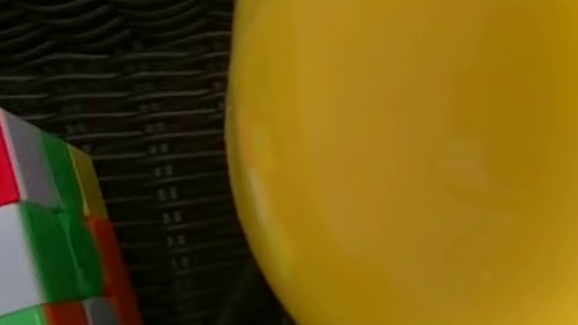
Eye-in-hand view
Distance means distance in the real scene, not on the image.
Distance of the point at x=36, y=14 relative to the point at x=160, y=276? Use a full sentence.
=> Taking depth into account, the point at x=160, y=276 and the point at x=36, y=14 are 71mm apart.
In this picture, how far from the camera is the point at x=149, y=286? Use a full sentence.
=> Relative to the camera, the point at x=149, y=286 sits at a depth of 190mm.
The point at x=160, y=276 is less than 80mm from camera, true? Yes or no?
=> No.
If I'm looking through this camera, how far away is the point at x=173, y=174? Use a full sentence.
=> From the viewpoint of this photo, the point at x=173, y=174 is 194mm away.
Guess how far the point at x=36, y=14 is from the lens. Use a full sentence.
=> The camera is separated from the point at x=36, y=14 by 186mm.
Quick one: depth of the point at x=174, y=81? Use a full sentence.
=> The point at x=174, y=81 sits 197mm from the camera.
